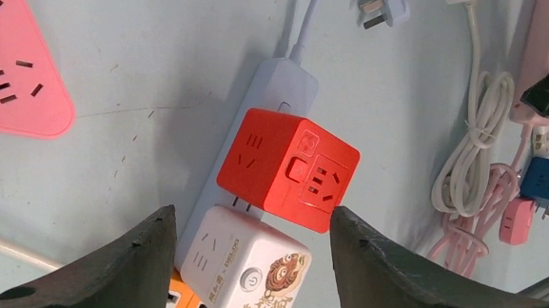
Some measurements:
**Question:** Could you check whether the gripper is right or left of the red cube plug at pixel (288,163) in this image? Format: JSON
**Answer:** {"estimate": "left"}

**Question:** Measured from the camera's view, what's the offset of the red cube plug at pixel (288,163) from the white socket block at pixel (246,263) in left/right, up/down and forward/back? Use inches. Use signs: + is left and up and forward. Format: JSON
**Answer:** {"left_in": -1.0, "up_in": 2.3, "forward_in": 0.0}

